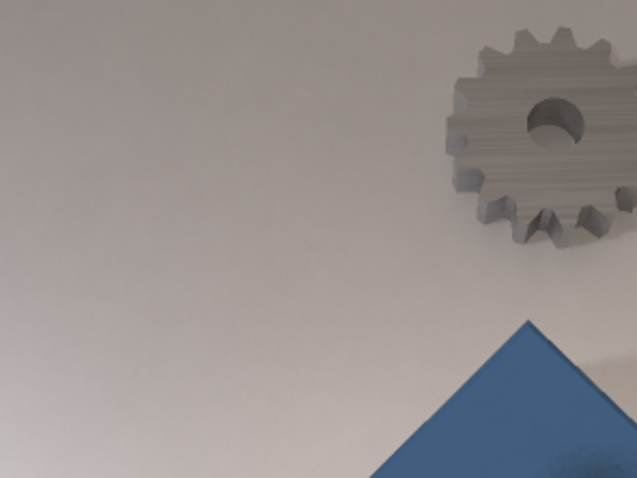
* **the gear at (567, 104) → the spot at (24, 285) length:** 0.10 meters
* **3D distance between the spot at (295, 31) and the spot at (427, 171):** 0.04 meters
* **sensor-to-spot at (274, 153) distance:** 0.21 meters
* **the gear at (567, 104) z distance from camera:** 0.20 meters
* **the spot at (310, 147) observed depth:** 0.21 meters
